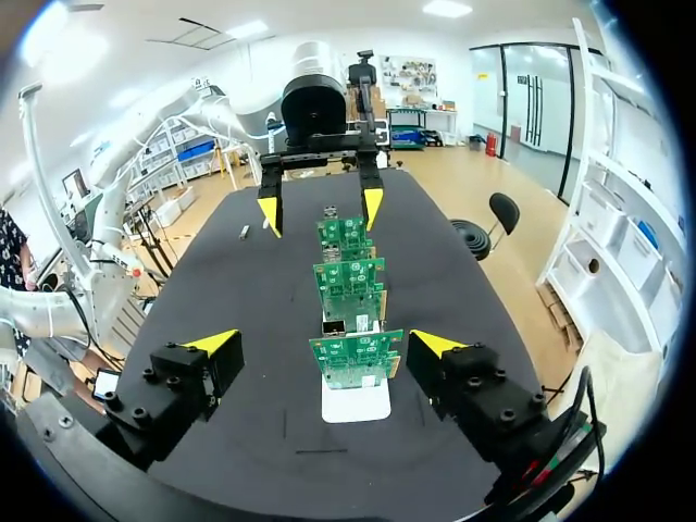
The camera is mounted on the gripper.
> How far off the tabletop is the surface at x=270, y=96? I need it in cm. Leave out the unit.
30.4
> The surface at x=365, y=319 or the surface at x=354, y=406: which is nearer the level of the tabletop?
surface at x=354, y=406
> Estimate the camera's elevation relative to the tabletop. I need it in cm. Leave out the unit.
28.2
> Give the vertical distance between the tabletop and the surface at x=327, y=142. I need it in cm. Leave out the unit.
23.0
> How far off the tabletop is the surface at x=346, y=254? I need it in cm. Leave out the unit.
9.5
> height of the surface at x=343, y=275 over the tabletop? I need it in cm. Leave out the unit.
12.9
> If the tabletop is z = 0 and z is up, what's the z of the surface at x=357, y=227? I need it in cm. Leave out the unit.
13.3
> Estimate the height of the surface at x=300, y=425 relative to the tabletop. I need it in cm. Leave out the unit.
0.0
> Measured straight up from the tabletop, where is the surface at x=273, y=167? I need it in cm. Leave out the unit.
21.4
